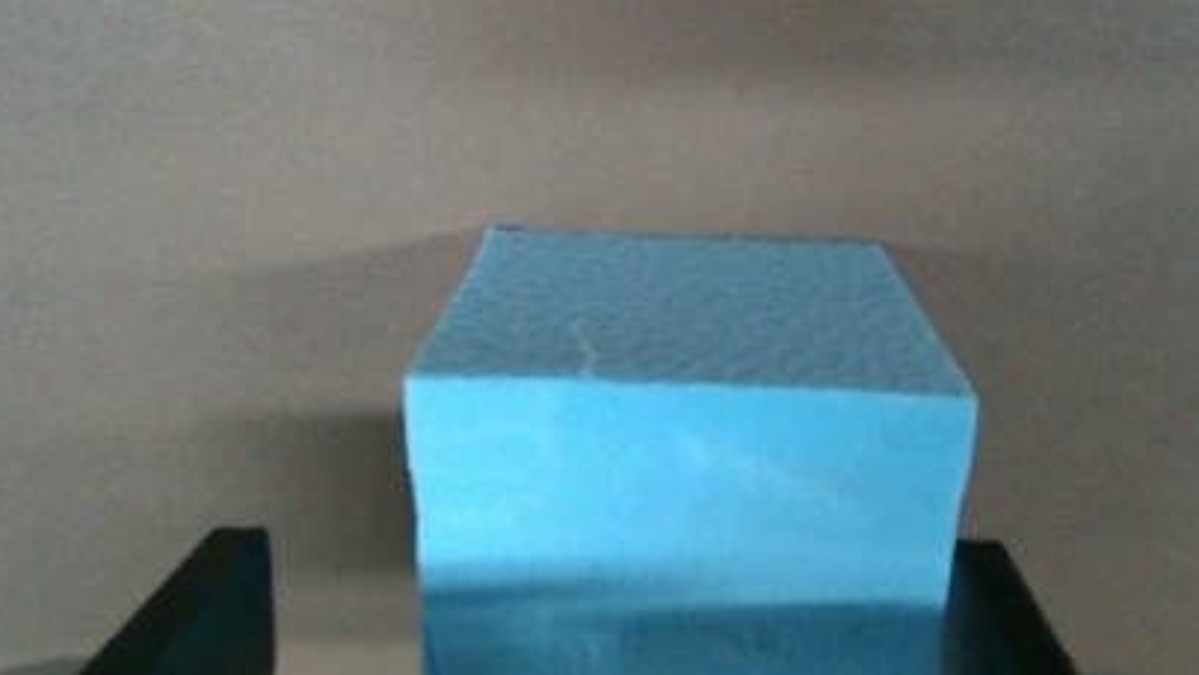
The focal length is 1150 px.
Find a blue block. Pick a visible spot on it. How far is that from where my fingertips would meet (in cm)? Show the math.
Where the fingertips would meet: pixel (609, 606), depth ≈ 16.4 cm
Blue block: pixel (688, 448), depth ≈ 11.5 cm
Forward = object depth - fingertip depth = 11.5 - 16.4 = -4.9 cm
Right of the fingertips ≈ 1.1 cm
Down from the fingertips ≈ -3.5 cm
Straight-line distance = √(forward² + right² + down²) = √((-4.9)² + 1.1² + (-3.5)²) = 6.1 cm
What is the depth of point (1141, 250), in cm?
17.1
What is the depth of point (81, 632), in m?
0.176
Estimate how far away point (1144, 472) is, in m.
0.179
